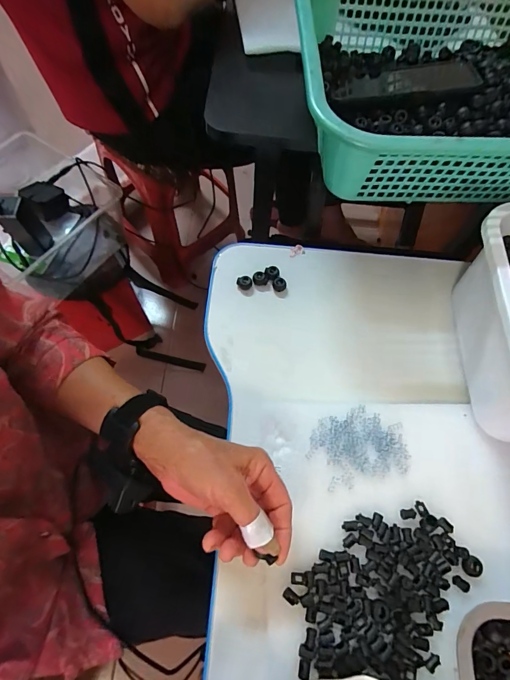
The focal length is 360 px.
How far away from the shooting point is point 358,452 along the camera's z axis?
37.5cm

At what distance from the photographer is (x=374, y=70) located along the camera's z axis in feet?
1.558

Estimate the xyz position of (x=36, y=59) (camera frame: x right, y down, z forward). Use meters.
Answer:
(-0.412, -0.530, 0.705)

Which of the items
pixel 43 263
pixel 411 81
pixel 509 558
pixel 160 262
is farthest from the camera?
pixel 160 262

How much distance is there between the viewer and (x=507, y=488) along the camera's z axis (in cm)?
36.4

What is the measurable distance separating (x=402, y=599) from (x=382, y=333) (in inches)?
11.10

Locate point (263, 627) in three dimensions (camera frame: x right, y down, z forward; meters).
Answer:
(0.008, 0.262, 0.323)

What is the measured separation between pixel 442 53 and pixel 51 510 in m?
0.721

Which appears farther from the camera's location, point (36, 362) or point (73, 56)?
point (73, 56)

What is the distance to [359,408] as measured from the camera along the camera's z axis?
1.292 feet

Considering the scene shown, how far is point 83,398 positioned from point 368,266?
14.87 inches

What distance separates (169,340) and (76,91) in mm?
659

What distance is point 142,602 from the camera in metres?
0.402

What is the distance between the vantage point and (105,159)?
99.9 cm

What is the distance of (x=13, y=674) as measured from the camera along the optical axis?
1.223 feet

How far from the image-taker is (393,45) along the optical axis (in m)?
0.489

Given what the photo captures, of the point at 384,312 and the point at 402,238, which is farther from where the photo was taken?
the point at 402,238

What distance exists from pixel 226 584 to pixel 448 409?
0.297 meters

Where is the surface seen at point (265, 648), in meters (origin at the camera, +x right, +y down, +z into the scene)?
(0.010, 0.279, 0.319)

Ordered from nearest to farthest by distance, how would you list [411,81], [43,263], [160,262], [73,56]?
[411,81] < [73,56] < [43,263] < [160,262]

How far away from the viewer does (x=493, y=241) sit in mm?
363

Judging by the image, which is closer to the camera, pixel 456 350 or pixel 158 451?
pixel 158 451

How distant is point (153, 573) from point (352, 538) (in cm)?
23.4
